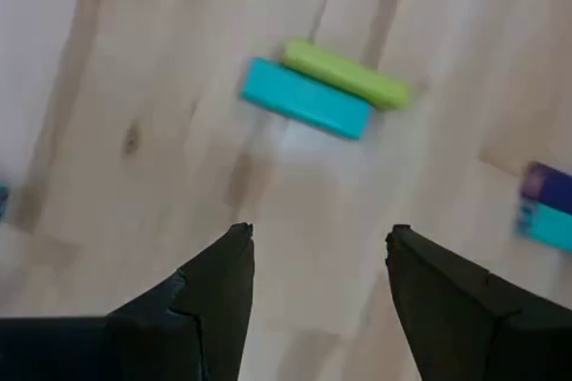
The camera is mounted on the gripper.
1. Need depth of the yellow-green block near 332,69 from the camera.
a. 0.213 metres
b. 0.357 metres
a
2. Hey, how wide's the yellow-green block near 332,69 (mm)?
17 millimetres
